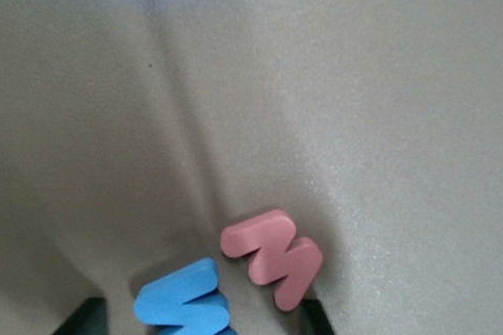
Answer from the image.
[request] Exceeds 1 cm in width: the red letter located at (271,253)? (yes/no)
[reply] yes
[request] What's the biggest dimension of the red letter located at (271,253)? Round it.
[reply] 3 cm
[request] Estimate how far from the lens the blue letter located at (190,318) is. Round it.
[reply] 14 cm
